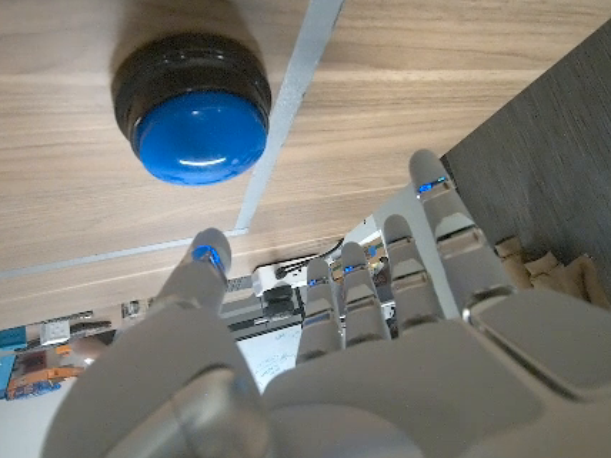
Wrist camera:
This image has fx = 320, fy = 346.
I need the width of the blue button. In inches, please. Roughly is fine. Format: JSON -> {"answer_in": 3}
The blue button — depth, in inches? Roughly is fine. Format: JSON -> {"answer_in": 6}
